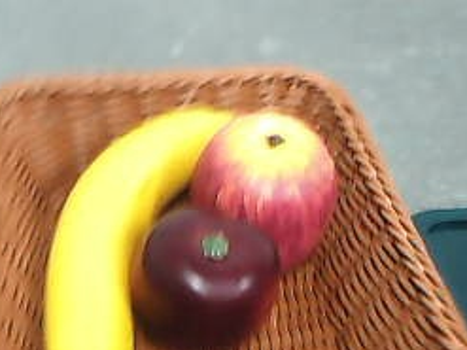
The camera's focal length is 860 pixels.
Query: Moving the red-orange round apple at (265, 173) toward the dark maroon round fruit at (207, 269): up or down, as seen in the picture?
Result: down
Query: The dark maroon round fruit at (207, 269) narrower than 40 mm? Return a boolean.
Result: False
Query: Based on the photo, is the red-orange round apple too wide to grip with fingers that open to 30 mm? Return a boolean.
Result: True
